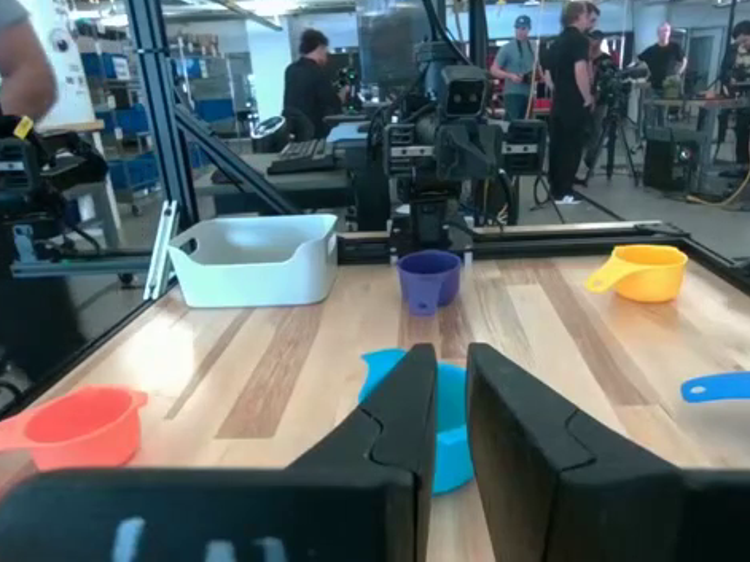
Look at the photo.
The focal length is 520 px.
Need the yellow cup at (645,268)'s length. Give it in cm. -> 10.4 cm
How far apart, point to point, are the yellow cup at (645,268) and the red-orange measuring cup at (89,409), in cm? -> 55.1 cm
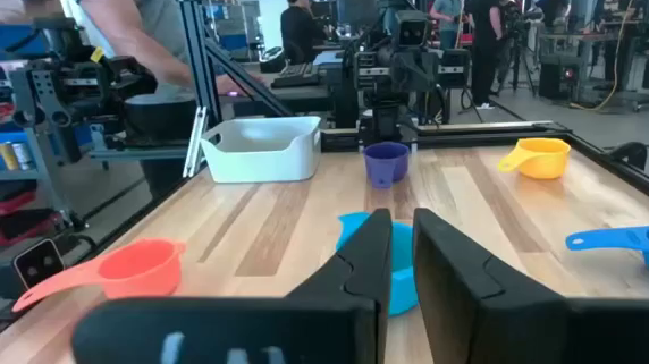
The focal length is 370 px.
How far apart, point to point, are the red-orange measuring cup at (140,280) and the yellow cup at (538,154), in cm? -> 54.8 cm
